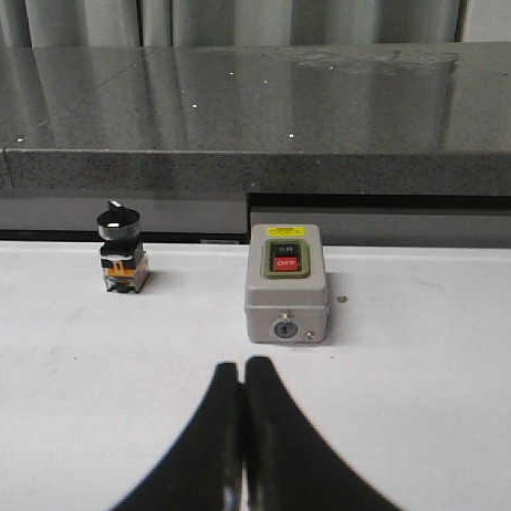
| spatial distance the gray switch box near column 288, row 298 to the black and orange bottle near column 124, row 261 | 14.8 cm |
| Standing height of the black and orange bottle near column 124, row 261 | 6.8 cm |
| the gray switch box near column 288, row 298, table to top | 5.3 cm |
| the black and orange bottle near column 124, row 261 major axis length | 7.6 cm |
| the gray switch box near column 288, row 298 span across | 5.6 cm |
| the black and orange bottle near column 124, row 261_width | 3.3 cm |
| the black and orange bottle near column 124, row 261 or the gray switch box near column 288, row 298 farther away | the black and orange bottle |
